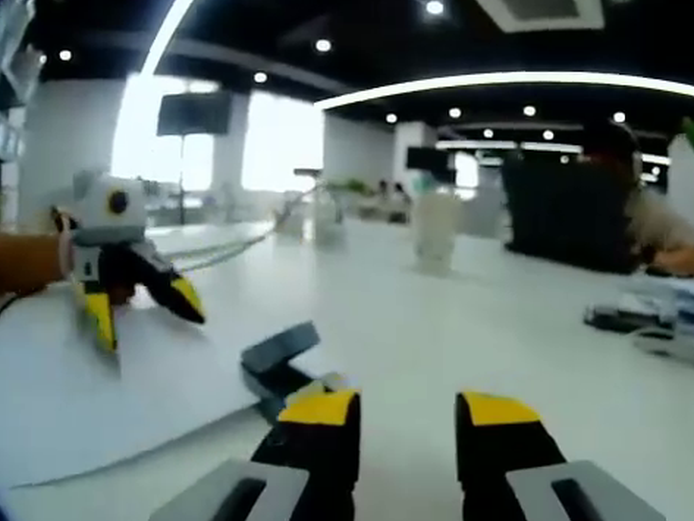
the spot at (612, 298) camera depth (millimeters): 334
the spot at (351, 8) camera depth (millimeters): 2603
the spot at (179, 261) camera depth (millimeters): 483
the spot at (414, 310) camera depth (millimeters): 321
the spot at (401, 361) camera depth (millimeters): 217
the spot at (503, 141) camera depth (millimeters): 4862
